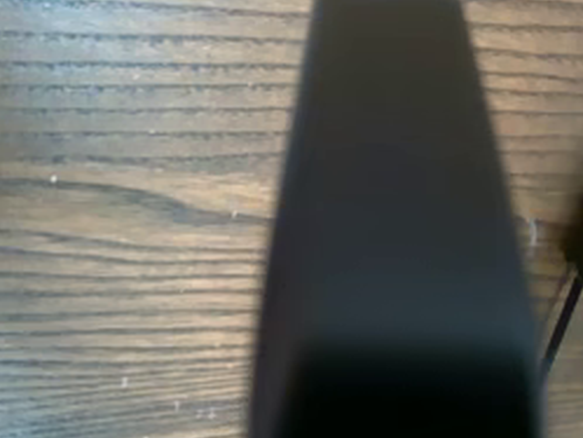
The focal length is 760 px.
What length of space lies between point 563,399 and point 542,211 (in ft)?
0.32

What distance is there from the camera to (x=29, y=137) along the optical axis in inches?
7.70

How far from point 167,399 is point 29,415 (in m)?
0.04

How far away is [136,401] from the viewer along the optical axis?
231 mm

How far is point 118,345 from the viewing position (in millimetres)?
223

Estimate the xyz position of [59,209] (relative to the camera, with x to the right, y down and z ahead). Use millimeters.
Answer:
(-61, -2, 204)

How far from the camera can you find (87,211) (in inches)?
8.20

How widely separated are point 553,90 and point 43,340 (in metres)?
0.21

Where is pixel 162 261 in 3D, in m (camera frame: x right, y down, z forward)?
(-0.037, 0.012, 0.224)

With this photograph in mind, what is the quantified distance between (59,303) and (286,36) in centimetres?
10.0

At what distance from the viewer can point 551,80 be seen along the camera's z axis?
0.949 ft

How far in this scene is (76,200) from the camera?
8.11 inches

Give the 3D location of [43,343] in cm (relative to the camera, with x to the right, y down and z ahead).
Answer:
(-6.8, 3.4, 21.1)

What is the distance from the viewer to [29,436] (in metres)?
0.22

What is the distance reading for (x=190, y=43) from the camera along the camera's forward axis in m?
0.21

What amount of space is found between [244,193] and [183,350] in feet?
0.17

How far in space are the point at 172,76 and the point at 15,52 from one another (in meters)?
0.04

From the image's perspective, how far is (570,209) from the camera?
0.32 meters
